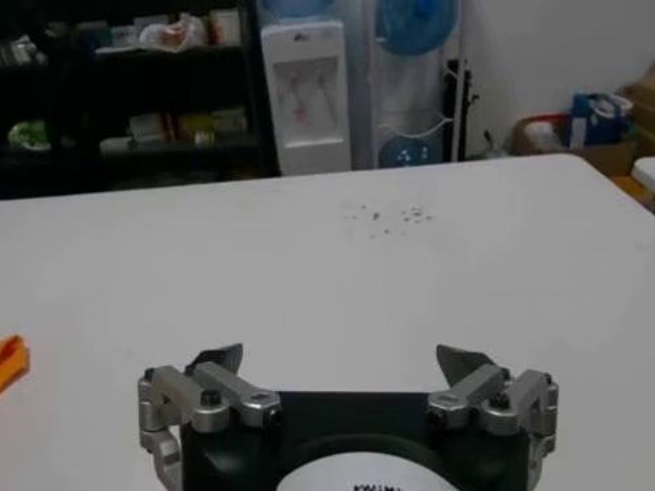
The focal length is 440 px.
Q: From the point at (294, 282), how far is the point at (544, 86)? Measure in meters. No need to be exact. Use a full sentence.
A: The vector from the point at (294, 282) to the point at (544, 86) has a length of 2.03 meters.
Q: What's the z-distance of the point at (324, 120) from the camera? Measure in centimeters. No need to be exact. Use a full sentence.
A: The point at (324, 120) has a depth from the camera of 173 centimeters.
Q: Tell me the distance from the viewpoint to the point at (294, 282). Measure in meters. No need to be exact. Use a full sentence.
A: The point at (294, 282) sits 0.49 meters from the camera.
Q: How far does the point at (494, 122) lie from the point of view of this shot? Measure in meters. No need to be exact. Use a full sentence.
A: Seen from the camera, the point at (494, 122) lies at a depth of 2.12 meters.
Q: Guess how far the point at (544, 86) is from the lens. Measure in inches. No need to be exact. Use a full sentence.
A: Seen from the camera, the point at (544, 86) lies at a depth of 80 inches.
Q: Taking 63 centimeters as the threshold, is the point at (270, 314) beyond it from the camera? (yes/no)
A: No
